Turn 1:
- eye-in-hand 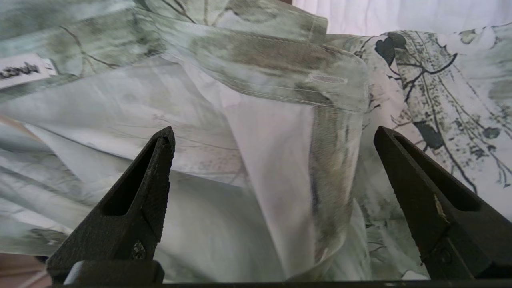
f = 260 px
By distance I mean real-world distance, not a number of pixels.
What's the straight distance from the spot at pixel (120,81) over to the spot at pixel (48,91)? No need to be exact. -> 0.05 metres.
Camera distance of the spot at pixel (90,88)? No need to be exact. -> 0.17 metres.
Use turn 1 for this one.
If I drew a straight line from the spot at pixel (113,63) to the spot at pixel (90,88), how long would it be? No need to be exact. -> 0.02 metres.
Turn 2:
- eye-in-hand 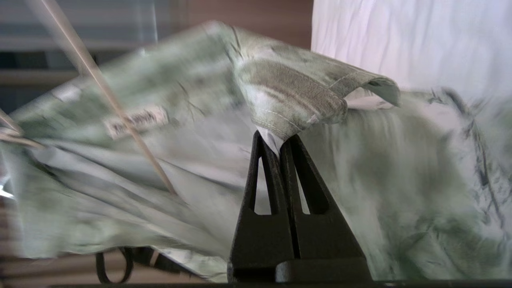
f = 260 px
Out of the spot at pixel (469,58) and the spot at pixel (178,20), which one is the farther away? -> The spot at pixel (178,20).
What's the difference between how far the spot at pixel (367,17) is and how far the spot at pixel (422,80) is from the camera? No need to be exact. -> 0.12 metres.
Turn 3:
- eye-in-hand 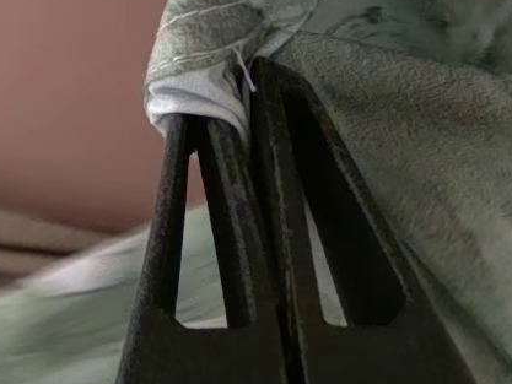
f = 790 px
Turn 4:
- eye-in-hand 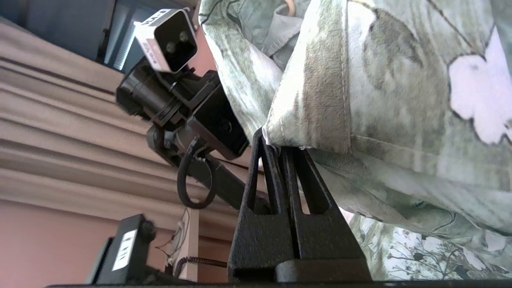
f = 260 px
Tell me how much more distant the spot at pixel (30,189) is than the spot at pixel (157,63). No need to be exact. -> 1.31 metres.
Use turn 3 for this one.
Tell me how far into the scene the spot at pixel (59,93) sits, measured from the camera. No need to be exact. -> 1.63 metres.
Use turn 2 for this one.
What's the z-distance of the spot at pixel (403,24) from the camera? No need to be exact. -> 0.38 metres.
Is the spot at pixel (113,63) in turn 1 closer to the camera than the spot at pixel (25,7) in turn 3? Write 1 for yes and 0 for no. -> 1
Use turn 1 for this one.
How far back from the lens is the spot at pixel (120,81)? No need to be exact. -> 0.17 metres.
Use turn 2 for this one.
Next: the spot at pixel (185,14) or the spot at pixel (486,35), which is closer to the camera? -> The spot at pixel (486,35).
